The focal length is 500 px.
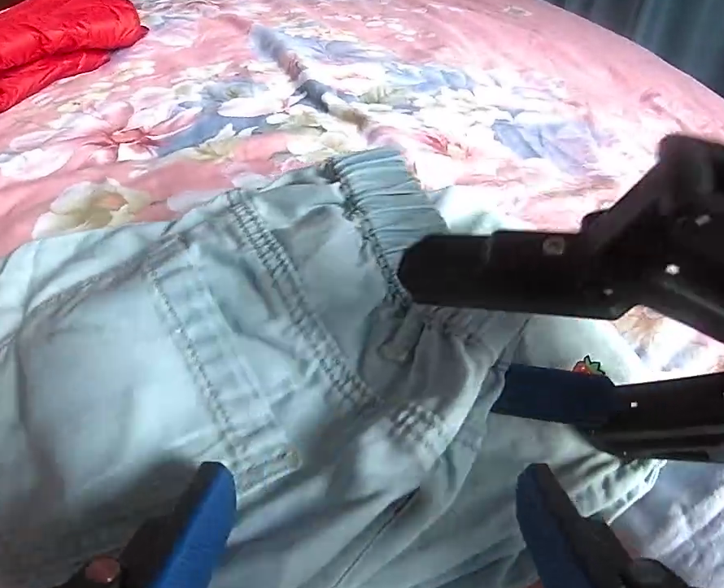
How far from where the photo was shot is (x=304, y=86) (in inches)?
15.45

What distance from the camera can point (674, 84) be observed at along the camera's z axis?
2.055 ft

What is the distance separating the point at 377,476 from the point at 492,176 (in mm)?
247

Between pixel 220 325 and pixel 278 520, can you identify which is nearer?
pixel 278 520

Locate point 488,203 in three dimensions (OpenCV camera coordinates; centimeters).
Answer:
(6.8, -4.9, 26.0)

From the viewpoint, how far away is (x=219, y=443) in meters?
0.13

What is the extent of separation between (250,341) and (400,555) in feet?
0.25

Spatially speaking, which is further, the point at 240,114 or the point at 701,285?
the point at 240,114

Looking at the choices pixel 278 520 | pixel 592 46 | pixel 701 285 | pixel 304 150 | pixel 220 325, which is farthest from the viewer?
pixel 592 46

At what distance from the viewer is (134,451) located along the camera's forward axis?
119mm

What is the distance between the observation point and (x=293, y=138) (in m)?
0.33

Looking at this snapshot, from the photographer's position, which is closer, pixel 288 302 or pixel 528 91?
pixel 288 302

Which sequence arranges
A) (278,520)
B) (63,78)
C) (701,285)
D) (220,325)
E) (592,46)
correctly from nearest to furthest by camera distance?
(701,285) → (278,520) → (220,325) → (63,78) → (592,46)

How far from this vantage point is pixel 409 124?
34.9 centimetres

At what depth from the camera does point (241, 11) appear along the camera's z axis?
55.1 cm

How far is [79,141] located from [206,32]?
0.26 m

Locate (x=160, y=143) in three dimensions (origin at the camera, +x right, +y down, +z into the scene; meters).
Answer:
(-0.142, -0.109, 0.323)

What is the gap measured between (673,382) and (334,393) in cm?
10.9

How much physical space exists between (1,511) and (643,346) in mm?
264

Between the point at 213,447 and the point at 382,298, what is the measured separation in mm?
71

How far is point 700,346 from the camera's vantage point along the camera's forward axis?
0.21 m

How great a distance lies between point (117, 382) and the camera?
0.13m

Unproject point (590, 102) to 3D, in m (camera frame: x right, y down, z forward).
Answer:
(0.243, -0.213, 0.473)
